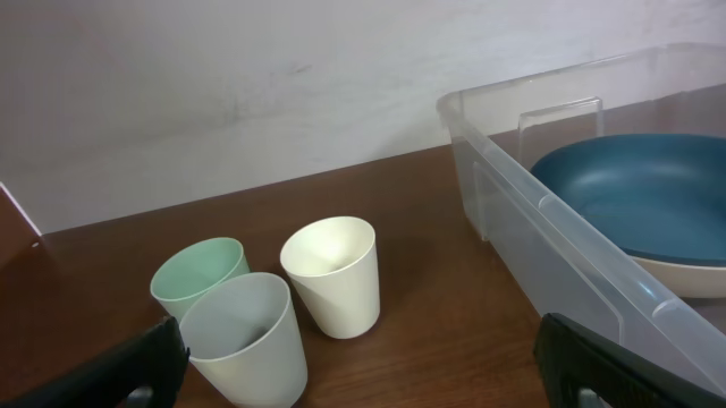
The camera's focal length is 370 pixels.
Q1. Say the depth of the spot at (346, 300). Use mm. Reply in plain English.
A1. Relative to the camera, the spot at (346, 300) sits at a depth of 280 mm.

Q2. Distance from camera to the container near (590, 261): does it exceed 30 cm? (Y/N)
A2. N

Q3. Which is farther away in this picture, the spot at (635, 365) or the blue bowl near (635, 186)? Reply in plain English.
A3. Of the spot at (635, 365) and the blue bowl near (635, 186), the one farther from the camera is the blue bowl near (635, 186).

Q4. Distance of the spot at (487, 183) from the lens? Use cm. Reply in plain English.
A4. The distance from the camera to the spot at (487, 183) is 31.2 cm.

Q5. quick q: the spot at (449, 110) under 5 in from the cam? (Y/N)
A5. N

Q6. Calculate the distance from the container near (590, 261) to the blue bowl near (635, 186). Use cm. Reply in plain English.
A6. Straight-line distance, the container near (590, 261) to the blue bowl near (635, 186): 28.0 cm.

